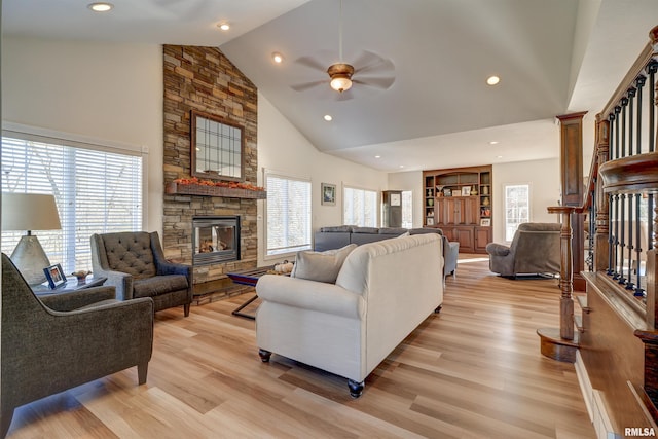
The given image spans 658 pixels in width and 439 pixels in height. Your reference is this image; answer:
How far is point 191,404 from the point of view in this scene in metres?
2.07

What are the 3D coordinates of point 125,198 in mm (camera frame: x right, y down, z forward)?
(-2575, -261, 4223)

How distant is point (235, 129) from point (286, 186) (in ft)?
5.35

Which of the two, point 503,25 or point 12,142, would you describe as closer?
point 12,142

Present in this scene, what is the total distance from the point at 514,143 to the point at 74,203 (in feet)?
24.3

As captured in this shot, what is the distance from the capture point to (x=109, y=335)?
2.08 meters

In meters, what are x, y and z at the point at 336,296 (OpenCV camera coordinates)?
(0.05, 0.50, 2.16)

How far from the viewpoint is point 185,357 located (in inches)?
107

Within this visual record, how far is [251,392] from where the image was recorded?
220cm

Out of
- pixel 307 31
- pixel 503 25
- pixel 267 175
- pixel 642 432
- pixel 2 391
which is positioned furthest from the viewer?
pixel 267 175

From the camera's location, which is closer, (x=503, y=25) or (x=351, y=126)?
(x=503, y=25)

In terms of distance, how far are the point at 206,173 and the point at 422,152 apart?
4.90 meters

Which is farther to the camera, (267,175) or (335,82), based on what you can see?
(267,175)

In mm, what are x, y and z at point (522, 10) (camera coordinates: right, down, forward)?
(2148, -2313, 3691)

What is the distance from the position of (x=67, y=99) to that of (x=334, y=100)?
3809 mm

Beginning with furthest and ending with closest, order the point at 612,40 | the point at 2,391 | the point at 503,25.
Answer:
the point at 503,25 → the point at 612,40 → the point at 2,391

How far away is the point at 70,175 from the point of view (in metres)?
3.72

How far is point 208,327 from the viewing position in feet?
11.2

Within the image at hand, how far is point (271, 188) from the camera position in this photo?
21.2ft

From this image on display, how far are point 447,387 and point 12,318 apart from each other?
2.57 meters

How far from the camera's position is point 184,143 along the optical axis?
4.83 m

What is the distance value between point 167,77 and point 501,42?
440cm

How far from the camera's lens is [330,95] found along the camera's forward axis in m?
5.79
